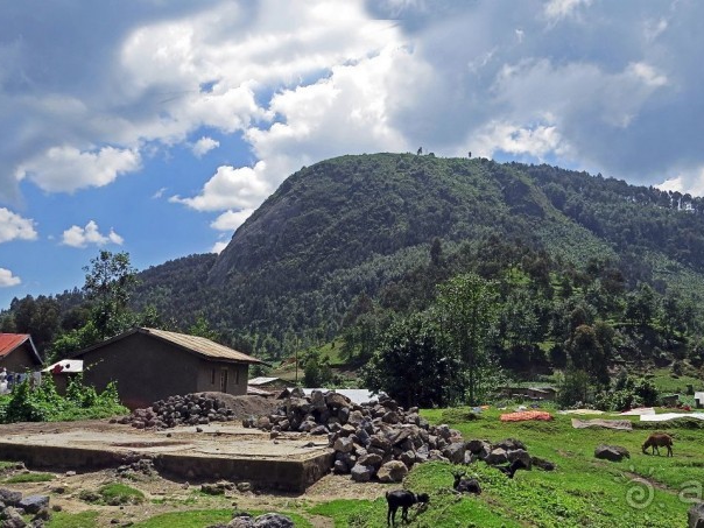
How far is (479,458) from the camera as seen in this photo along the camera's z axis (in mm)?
16310

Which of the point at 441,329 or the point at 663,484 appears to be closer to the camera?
the point at 663,484

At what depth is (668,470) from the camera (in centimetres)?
1870

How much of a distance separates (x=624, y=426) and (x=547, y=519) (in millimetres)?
21835

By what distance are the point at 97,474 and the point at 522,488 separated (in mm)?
9543

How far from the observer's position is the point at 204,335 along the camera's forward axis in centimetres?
7216

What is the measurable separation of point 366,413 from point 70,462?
9467 millimetres

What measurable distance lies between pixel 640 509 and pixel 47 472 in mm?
13194

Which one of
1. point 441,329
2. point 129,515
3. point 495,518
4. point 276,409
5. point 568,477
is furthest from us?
point 441,329

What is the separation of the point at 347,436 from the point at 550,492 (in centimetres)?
622

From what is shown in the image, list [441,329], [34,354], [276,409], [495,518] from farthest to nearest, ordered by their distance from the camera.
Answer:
[441,329] → [34,354] → [276,409] → [495,518]

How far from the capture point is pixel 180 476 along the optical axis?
50.2 ft

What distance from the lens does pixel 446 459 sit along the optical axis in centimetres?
1644

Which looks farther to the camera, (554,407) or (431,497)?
(554,407)

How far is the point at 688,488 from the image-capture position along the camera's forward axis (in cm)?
1591

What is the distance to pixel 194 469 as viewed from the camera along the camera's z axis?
15.2m

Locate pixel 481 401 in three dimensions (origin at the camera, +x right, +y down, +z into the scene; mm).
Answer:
(11319, 11989, 56897)

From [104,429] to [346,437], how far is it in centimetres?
1089

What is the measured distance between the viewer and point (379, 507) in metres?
11.7

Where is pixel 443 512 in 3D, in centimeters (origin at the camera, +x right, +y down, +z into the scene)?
(142, 385, 1014)

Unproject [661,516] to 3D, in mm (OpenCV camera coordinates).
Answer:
(5881, 4811, 12355)

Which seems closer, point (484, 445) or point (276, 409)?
point (484, 445)

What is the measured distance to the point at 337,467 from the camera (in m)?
16.1
